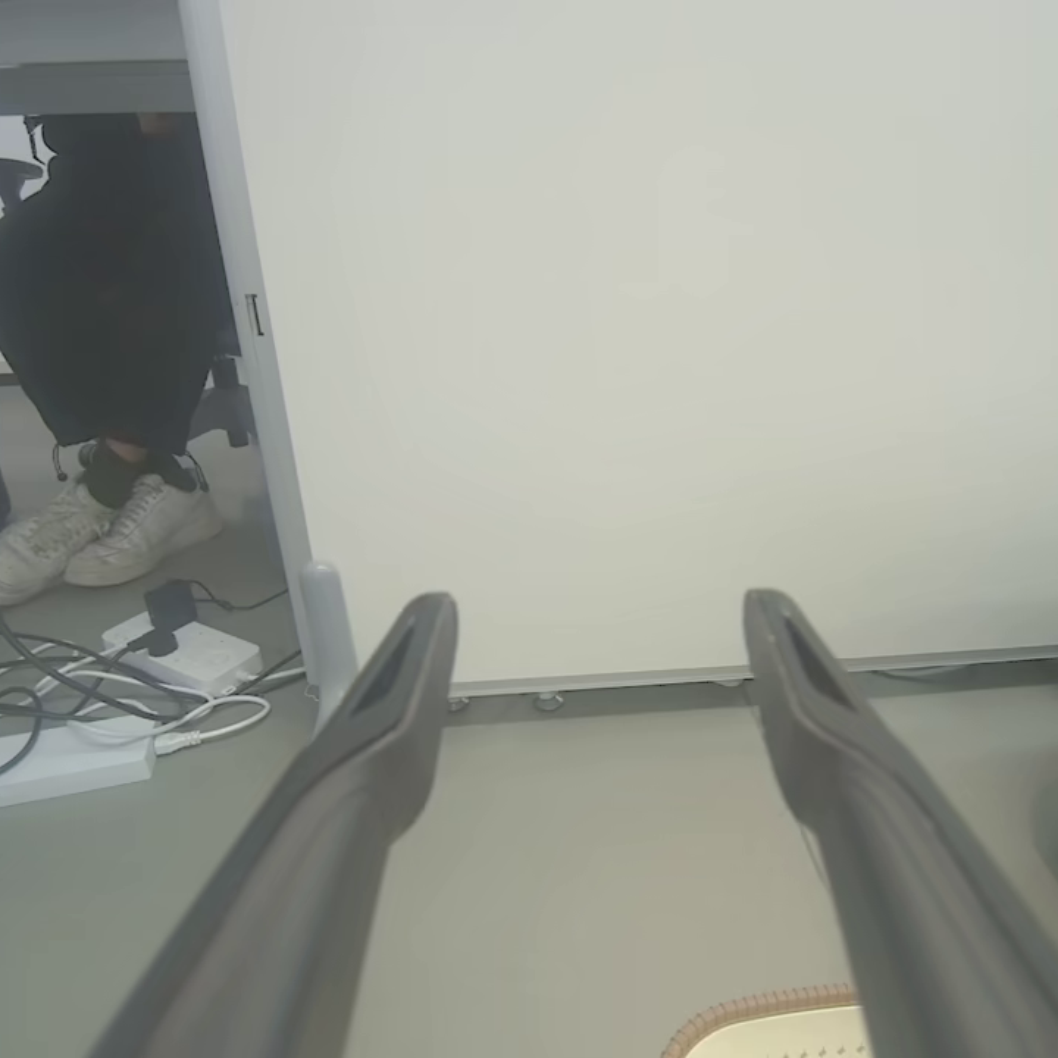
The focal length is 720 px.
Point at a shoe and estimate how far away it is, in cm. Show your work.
Location: (165, 523)
Endpoints: (65, 567), (205, 491)
Span in pixels = √((205 − 65)² + (567 − 491)²) = 159 px
Real span ≈ 25.7 cm
Distance = focal length × real span / span in pixels = 720 × 25.7 / 159 = 116.4 cm
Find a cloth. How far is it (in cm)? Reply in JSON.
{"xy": [93, 266], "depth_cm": 106.9}
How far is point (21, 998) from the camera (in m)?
0.57
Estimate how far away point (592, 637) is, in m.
0.82
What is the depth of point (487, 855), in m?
0.71
